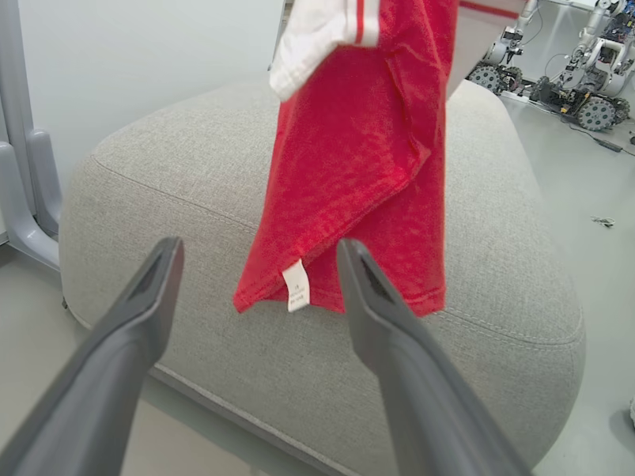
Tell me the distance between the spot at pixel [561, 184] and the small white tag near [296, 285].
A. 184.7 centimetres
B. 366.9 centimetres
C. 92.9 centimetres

A.

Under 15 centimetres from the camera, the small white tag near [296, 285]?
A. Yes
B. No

B.

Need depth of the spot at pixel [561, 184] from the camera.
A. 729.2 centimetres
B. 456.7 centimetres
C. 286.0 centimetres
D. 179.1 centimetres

D.

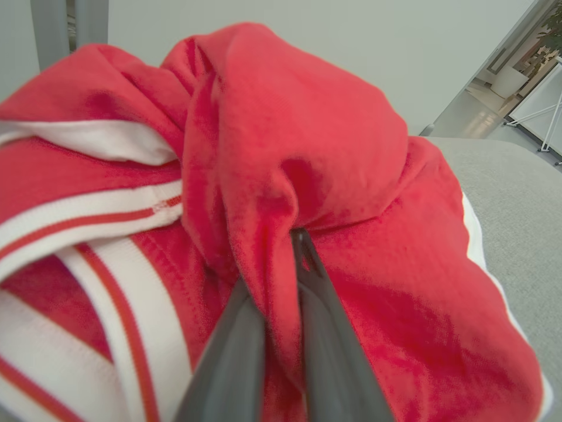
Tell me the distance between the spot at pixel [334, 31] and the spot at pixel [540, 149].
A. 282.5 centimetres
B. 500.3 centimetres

A.

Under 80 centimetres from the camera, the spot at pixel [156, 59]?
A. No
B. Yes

B.

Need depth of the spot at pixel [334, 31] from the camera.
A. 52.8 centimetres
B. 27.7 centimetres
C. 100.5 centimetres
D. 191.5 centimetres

A.

